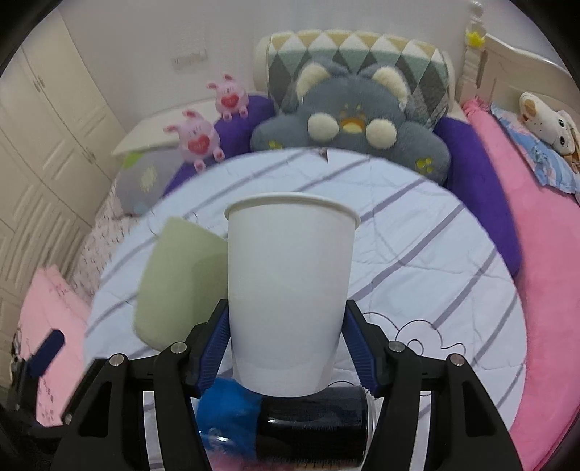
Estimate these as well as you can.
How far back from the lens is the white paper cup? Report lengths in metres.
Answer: It's roughly 0.085m from the lens.
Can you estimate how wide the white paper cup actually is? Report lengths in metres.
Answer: Around 0.054m across.
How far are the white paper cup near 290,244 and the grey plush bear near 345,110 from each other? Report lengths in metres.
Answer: Just about 0.643m.
